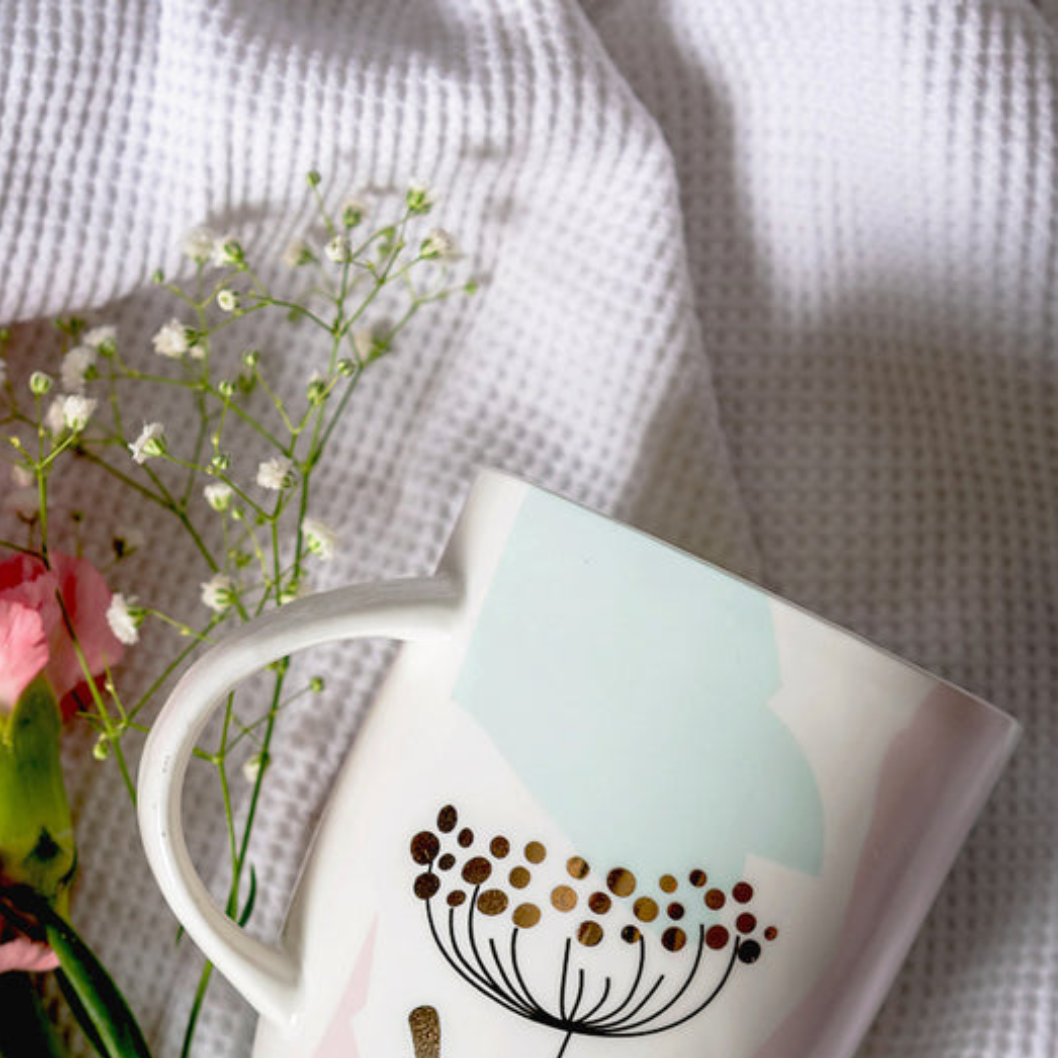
Q: Could you tell me how long the mug rim is in the real world?
A: 78 millimeters
Q: Depth to the mug handle, please.
A: 314 millimeters
Q: how far apart the white ceramic mug at [577, 897] and the mug handle at [187, 725]
A: 59 millimeters
Q: What's the distance to the mug rim from the camera position?
A: 297 millimeters
